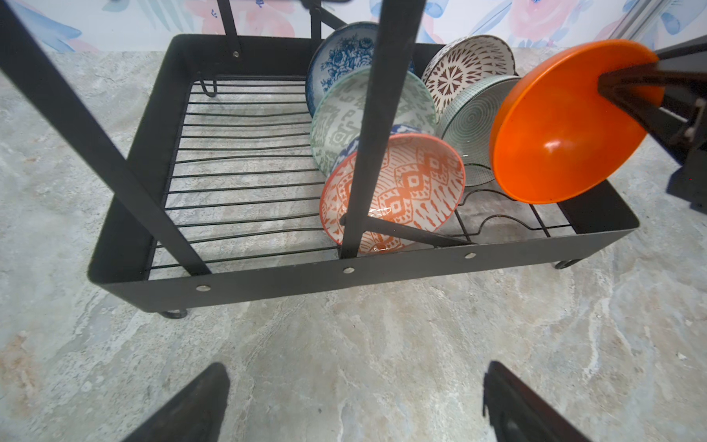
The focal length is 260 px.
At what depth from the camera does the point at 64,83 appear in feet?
0.240

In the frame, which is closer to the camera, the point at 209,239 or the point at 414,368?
the point at 414,368

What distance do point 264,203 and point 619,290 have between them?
0.380 metres

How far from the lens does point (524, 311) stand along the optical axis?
248mm

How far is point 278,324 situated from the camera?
219 millimetres

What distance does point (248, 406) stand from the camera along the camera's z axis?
188 mm

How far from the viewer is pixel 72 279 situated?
220mm

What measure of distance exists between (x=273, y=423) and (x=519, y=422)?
0.172 meters

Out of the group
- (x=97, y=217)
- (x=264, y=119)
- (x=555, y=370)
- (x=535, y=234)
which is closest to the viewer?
(x=555, y=370)

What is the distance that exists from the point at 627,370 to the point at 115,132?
1.851 ft

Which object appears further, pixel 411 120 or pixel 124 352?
pixel 411 120

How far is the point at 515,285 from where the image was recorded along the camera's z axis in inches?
10.27

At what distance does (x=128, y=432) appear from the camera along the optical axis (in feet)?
0.571

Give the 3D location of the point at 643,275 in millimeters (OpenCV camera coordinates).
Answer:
(318, 56, 285)

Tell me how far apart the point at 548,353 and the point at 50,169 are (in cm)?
50.8

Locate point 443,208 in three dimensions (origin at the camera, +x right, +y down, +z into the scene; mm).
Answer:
(80, -10, 233)

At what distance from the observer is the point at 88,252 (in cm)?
23.3

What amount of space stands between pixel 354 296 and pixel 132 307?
179 mm

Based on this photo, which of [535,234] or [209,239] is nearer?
[209,239]

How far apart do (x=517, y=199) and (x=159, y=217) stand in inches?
10.00

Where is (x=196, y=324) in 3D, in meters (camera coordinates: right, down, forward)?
(-0.125, 0.077, 0.212)

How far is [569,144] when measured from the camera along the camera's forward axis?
0.233 metres

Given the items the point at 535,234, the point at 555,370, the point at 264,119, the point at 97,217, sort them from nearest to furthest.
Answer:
the point at 555,370 → the point at 97,217 → the point at 535,234 → the point at 264,119
